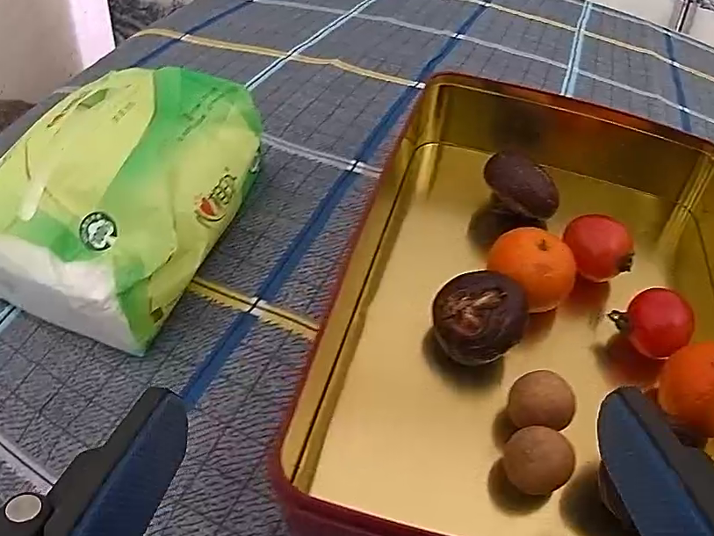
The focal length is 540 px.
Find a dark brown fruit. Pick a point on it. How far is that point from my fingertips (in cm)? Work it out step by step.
Where the fingertips would meet: at (392, 382), depth ≈ 13.1 cm
Dark brown fruit: at (482, 309), depth ≈ 19.6 cm
Forward = object depth − fingertip depth = 19.6 − 13.1 = 6.5 cm
Right of the fingertips ≈ 3.3 cm
Down from the fingertips ≈ -1.0 cm
Distance = √(forward² + right² + down²) = √(6.5² + 3.3² + (-1.0)²) = 7.4 cm
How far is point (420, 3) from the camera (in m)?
0.501
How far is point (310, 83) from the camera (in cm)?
36.0
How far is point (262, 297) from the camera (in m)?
0.226
